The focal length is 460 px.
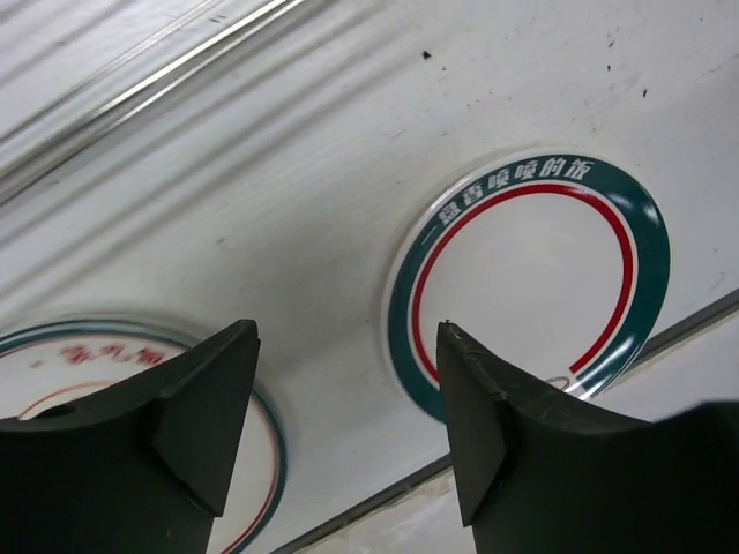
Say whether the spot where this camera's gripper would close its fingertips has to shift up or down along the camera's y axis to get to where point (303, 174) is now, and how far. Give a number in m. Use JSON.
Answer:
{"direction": "up", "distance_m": 0.069}

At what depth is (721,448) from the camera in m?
0.036

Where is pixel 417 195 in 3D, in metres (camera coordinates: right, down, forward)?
(0.030, -0.045, 0.238)

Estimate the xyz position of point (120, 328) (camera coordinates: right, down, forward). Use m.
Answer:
(-0.117, 0.023, 0.220)

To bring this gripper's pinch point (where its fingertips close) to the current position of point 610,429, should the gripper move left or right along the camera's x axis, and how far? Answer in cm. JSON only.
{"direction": "right", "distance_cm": 4.0}

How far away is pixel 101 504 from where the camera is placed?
0.215 ft

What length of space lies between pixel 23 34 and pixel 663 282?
0.363 m

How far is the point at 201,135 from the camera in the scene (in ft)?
0.673

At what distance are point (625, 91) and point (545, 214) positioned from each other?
0.248 feet

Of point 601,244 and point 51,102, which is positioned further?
point 601,244

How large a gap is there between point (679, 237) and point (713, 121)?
0.069m

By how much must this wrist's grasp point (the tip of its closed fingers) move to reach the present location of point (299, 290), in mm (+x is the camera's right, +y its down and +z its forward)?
(-27, -12, 94)

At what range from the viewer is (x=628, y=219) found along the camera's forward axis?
0.886ft

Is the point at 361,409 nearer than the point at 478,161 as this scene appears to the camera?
No

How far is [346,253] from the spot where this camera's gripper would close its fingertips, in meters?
0.097

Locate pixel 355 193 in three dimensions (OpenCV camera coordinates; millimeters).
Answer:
(-3, -45, 231)

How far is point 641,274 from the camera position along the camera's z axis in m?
0.287

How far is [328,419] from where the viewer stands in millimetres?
279

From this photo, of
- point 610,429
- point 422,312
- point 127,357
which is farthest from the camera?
point 422,312

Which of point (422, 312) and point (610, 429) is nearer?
point (610, 429)

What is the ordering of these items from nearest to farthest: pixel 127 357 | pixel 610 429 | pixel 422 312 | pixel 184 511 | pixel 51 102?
1. pixel 610 429
2. pixel 184 511
3. pixel 51 102
4. pixel 127 357
5. pixel 422 312

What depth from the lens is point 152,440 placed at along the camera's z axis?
7.9 centimetres

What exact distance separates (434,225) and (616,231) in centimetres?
11.9

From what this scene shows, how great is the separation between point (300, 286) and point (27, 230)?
0.422 feet

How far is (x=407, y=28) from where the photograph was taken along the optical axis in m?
0.207

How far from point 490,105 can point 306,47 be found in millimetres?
95

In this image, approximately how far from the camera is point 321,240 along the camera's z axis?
9.29 inches
